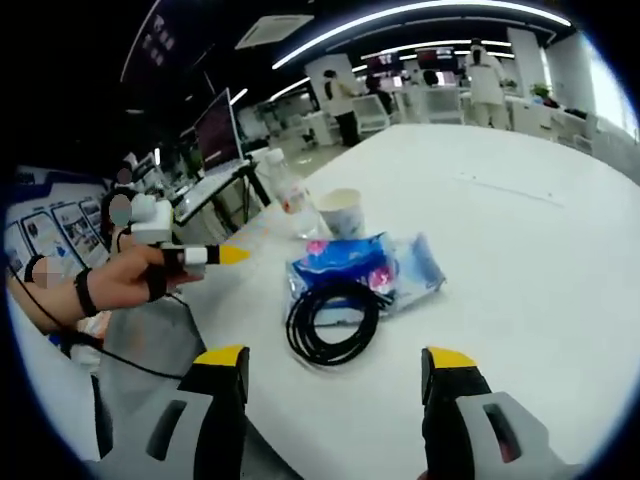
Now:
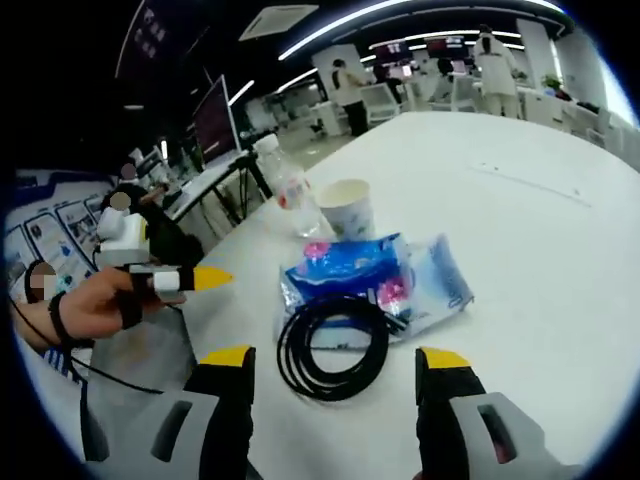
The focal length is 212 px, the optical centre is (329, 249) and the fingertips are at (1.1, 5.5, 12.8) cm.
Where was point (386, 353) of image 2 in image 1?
[376, 325]
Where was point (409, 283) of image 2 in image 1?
[393, 270]
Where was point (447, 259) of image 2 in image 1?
[424, 251]
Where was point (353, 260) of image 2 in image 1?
[347, 254]
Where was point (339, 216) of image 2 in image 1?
[335, 219]
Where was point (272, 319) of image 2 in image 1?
[280, 303]
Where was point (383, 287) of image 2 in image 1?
[373, 274]
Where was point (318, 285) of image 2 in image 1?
[320, 273]
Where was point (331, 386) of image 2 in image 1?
[331, 354]
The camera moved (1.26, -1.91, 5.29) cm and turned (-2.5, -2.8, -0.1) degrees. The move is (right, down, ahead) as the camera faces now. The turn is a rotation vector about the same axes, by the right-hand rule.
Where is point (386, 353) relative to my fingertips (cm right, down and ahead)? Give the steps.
Same point in image 1: (376, 325)
Lens distortion: too large to triangulate
Depth ≈ 15.9 cm
Right of the camera ≈ 4.8 cm
Down from the camera ≈ 8.8 cm
From the fingertips = (right, down, depth) − fingertips = (4.8, 8.8, 15.9) − (1.1, 5.5, 12.8) = (3.7, 3.3, 3.1) cm
Would the fingertips close on that exact spot? no
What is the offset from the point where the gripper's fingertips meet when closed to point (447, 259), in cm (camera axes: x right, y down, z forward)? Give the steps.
Same point in image 1: (424, 251)
Lens distortion: too large to triangulate
Depth ≈ 20.0 cm
Right of the camera ≈ 12.5 cm
Down from the camera ≈ 1.1 cm
From the fingertips = (right, down, depth) − fingertips = (12.5, 1.1, 20.0) − (1.1, 5.5, 12.8) = (11.4, -4.4, 7.2) cm
Would the fingertips close on that exact spot? no
